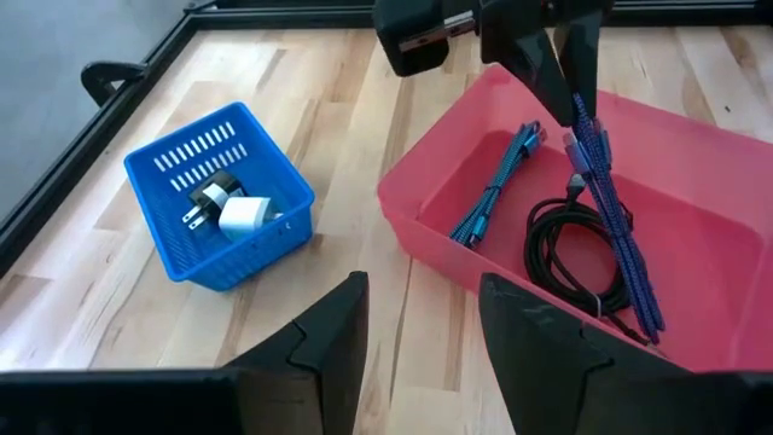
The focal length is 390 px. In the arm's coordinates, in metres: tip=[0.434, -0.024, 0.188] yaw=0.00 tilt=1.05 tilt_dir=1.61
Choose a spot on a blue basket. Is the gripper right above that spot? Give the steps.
Blue basket: at (224, 143)
Going straight down, the gripper lands at: (424, 431)
Error right in the image ~ -0.178 m
Error up in the image ~ 0.240 m
Image right, in the arm's axes = (cos(yaw), sin(yaw)) = (cos(0.00), sin(0.00)) = (1.000, 0.000)
Image up, in the arm's axes = (-sin(yaw), cos(yaw)) = (0.000, 1.000)
Move = error right * image right + error up * image up = -0.178 * (1.000, 0.000) + 0.240 * (0.000, 1.000) = (-0.178, 0.240) m
Target = tip + move = (0.434, -0.024) + (-0.178, 0.240) = (0.256, 0.216) m
Length of the move = sqrt((-0.178)**2 + 0.240**2) = 0.299 m
Lined up (within 0.02 m)? 0.299 >= 0.02, so no
